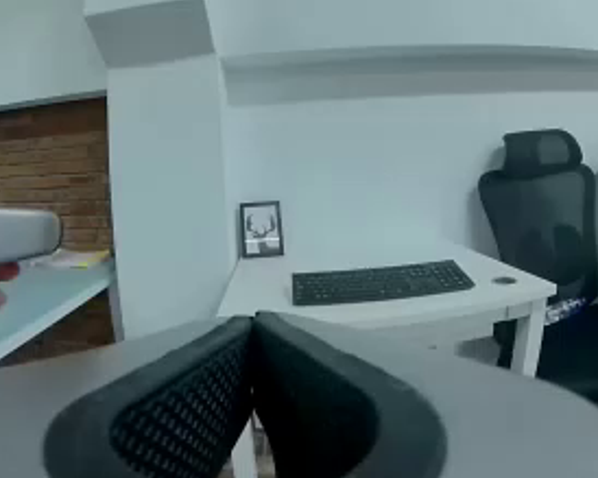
the keyboard at <385, 280> to pixel <378, 55> dist: 82.1 centimetres.
the keyboard at <385, 280> camera distance: 83.6 centimetres.
pixel <108, 197> to pixel <378, 175> straight line: 108.2 centimetres.
